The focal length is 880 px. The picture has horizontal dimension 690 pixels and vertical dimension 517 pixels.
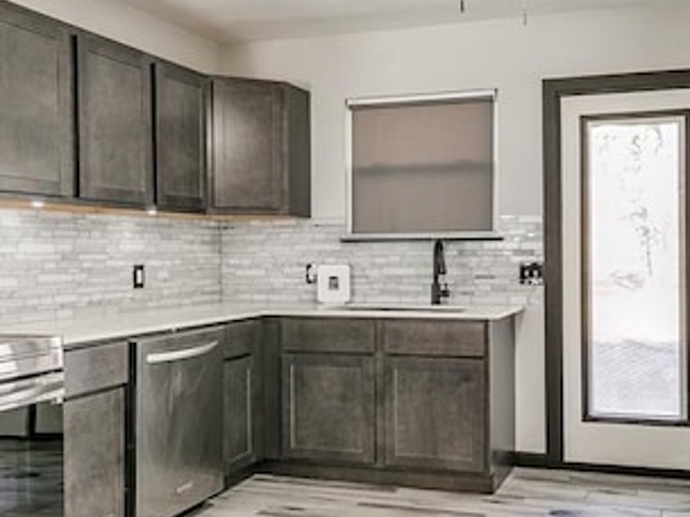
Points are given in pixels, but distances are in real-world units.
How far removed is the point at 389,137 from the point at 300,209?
646mm

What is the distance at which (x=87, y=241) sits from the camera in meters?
4.22

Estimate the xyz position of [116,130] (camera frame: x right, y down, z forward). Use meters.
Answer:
(-0.99, -0.56, 3.89)

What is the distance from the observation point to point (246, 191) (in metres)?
4.73

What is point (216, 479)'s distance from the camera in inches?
159

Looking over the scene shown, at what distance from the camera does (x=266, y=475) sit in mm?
4555

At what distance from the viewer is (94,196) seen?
373 centimetres

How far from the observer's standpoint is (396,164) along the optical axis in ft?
16.2

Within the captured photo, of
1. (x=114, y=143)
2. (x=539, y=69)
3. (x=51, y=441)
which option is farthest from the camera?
(x=539, y=69)

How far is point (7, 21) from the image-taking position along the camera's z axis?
329 centimetres

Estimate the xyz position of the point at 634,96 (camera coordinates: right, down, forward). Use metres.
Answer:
(1.48, -0.83, 4.40)

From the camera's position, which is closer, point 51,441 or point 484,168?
point 51,441

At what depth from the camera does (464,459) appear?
4.14 m

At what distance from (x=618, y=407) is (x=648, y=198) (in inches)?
42.6

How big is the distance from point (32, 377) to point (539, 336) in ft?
8.65

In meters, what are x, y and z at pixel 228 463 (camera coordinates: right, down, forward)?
(-0.53, 0.95, 4.16)

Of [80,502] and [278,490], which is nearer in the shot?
[80,502]

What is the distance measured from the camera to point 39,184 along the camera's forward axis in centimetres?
343

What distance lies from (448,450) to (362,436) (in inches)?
17.1

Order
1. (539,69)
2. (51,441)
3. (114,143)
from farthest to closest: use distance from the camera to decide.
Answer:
(539,69) → (114,143) → (51,441)

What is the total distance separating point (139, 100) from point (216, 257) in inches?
56.6

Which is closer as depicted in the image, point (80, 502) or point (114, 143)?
point (80, 502)

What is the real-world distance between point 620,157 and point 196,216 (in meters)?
2.23
